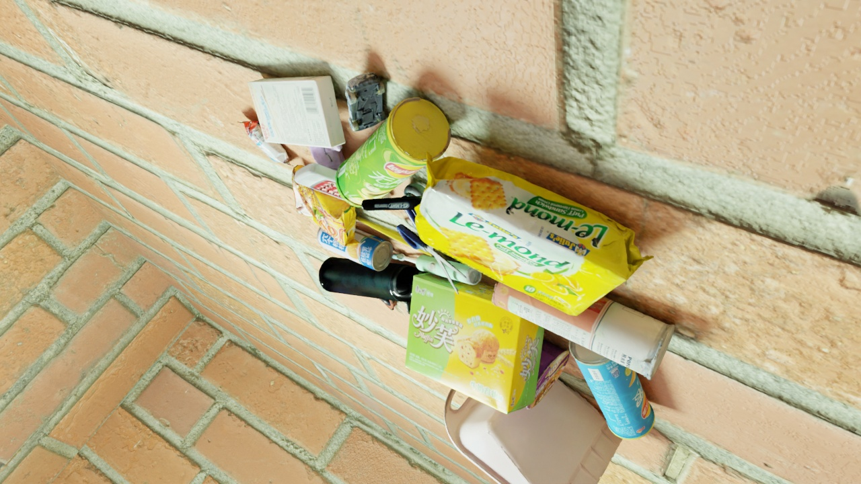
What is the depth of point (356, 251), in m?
1.036
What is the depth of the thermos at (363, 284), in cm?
109.5
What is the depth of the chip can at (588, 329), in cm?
77.0
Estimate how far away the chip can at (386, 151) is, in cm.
74.2
